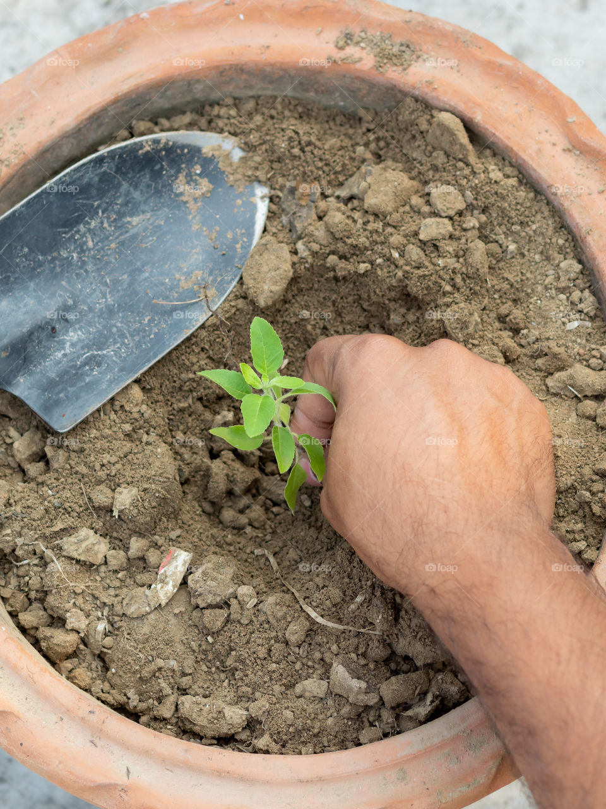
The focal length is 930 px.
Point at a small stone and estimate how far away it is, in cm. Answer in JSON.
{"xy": [267, 272], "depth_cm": 39.2}
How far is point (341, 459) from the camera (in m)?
0.325
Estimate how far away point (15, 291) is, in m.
0.381
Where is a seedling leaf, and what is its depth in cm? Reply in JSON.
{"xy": [265, 347], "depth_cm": 33.3}
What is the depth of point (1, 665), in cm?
32.8
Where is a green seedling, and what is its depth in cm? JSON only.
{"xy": [271, 407], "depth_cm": 32.0}
